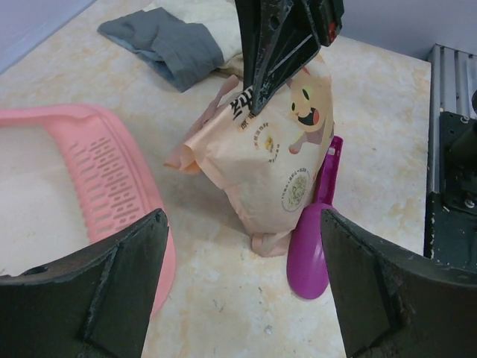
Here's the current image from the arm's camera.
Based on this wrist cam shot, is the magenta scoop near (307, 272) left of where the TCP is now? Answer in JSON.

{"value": false}

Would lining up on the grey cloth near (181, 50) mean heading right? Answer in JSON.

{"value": false}

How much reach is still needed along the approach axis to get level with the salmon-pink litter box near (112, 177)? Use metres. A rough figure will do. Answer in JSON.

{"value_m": 0.11}

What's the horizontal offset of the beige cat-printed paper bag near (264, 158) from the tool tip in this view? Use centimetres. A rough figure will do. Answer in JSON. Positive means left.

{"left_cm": -2}

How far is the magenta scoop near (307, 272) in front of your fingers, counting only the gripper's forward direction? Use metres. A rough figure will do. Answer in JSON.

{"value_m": 0.05}

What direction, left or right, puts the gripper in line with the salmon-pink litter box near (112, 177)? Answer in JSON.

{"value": "left"}

